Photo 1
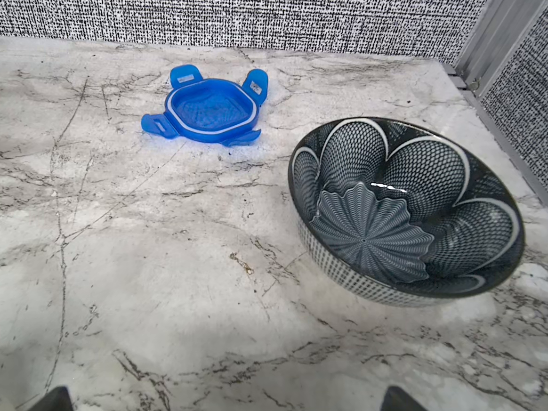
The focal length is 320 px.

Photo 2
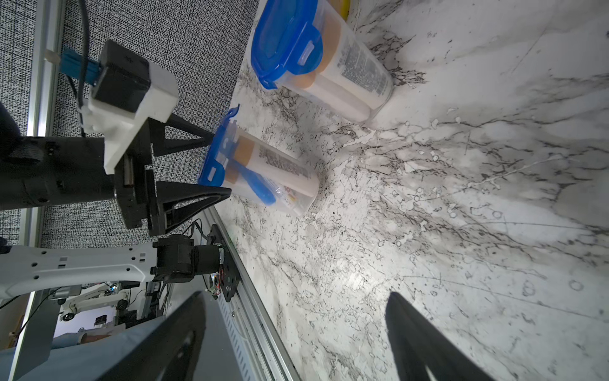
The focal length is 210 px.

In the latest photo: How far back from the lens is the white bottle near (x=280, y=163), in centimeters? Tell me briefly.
Maybe 26.5 centimetres.

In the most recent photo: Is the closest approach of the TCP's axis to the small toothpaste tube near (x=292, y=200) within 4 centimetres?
no

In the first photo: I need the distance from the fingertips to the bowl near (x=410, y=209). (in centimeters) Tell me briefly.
My estimate: 16.8 centimetres.

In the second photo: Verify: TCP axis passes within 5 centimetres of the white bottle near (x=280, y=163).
yes

